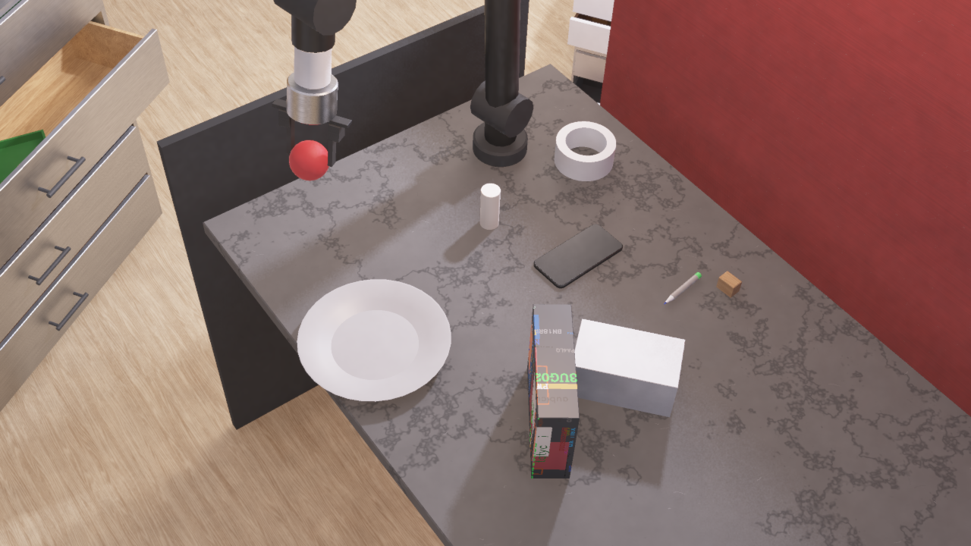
The point at (x=32, y=380) vs the plate near (x=374, y=340), which is nearer the lens?
[A] the plate near (x=374, y=340) [B] the point at (x=32, y=380)
Answer:
A
From where this photo was taken, how far away is the point at (x=557, y=380)?
[A] 90 centimetres [B] 258 centimetres [C] 152 centimetres
Answer:
C
Please report the distance between the lens and the block near (x=729, y=284).
[A] 182 centimetres [B] 127 centimetres
Answer:
A
Find which of the point at (x=358, y=225) and the point at (x=632, y=346) lies farther from the camera.
[A] the point at (x=632, y=346) [B] the point at (x=358, y=225)
Answer:
B
How far is the phone near (x=577, y=255) from where the picture was taken?
[A] 880 centimetres [B] 407 centimetres [C] 188 centimetres
Answer:
C
For this image, determine the depth of the point at (x=517, y=283).
[A] 68 centimetres [B] 112 centimetres [C] 41 centimetres [D] 185 centimetres
Answer:
D
Which sits closer to the camera, the point at (x=733, y=529) or the point at (x=597, y=265), in this frame?
[A] the point at (x=597, y=265) [B] the point at (x=733, y=529)
Answer:
B
